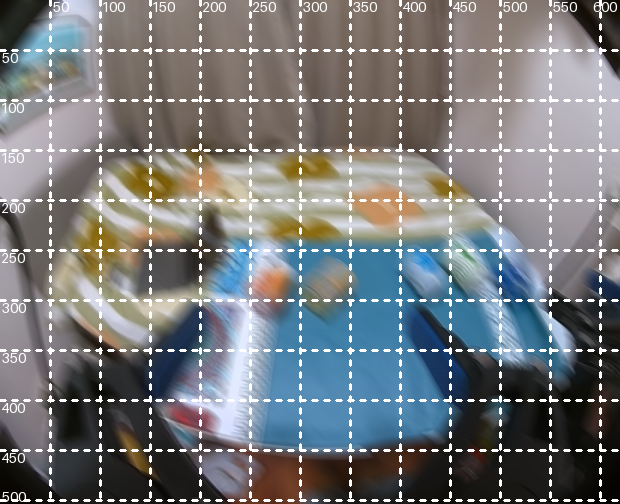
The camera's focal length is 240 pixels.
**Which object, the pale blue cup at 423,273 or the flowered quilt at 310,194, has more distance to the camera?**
flowered quilt

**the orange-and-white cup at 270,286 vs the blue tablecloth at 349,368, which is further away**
orange-and-white cup

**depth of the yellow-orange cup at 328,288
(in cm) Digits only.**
35.5

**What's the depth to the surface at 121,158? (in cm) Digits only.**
110.2

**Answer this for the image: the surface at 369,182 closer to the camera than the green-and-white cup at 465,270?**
Nope

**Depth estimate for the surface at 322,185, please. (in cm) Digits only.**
103.0

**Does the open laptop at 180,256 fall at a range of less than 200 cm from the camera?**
Yep

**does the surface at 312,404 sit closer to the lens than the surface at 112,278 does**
Yep

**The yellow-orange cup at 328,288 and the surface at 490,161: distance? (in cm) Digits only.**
112.7

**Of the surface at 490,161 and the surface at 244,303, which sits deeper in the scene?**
surface at 490,161

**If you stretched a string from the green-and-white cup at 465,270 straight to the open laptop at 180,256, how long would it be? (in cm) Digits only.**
85.0

